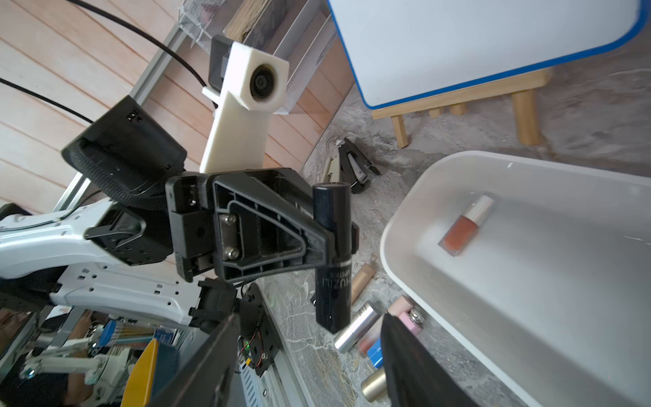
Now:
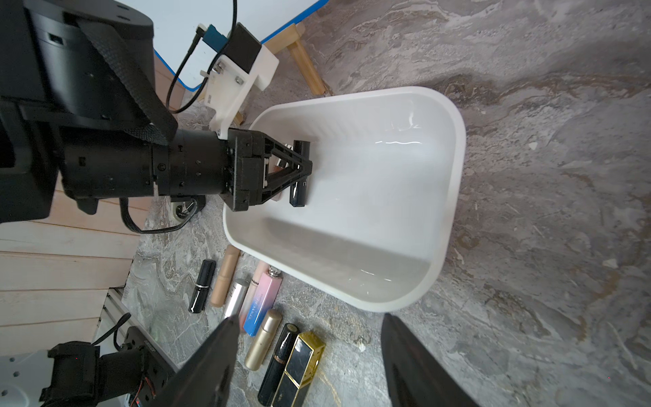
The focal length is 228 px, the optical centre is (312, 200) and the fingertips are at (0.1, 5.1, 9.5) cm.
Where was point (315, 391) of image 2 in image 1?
out of view
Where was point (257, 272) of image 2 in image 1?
[395, 306]
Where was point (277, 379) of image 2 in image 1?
out of view
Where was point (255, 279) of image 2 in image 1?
[391, 312]
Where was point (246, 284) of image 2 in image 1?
[377, 311]
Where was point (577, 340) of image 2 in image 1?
out of view
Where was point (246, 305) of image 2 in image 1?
[374, 333]
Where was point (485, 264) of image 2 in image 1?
out of view
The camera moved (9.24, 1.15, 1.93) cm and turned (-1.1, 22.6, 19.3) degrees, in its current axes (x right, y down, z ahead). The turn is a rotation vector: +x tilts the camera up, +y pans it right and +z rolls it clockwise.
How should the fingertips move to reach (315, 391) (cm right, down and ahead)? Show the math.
Match in image 1: out of view, so can't triangulate
Depth: about 23.1 cm
Right of the camera: about 0.3 cm
Down from the camera: about 18.1 cm
From the fingertips = (right, down, depth) - fingertips = (0.3, 18.1, 23.1) - (0.1, 5.1, 9.5) = (0.2, 13.0, 13.6) cm
Is that point where the fingertips would close? no
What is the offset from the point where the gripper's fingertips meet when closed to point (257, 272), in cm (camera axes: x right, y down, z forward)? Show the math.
Match in image 1: (395, 306)
Lens distortion: small
With the camera's turn undone = (395, 306) rotated by (1.1, -22.6, -19.3) degrees = (329, 276)
Shift in x = 329 - 257 = 72 px
Pixels from centre = 329 - 312 = 17 px
Depth = (focal length * move right - pixels from centre * move ahead) / shift = (228 * 9.24 - 17 * 1.93) / 72 = (2106.72 - 32.81) / 72 = 2073.91 / 72 = 28.8 cm
Right of the camera: about -7.0 cm
Down from the camera: about 8.5 cm
From the fingertips = (right, down, depth) - fingertips = (-7.0, 8.5, 28.8) - (0.1, 5.1, 9.5) = (-7.1, 3.4, 19.3) cm
Is that point where the fingertips would close? no
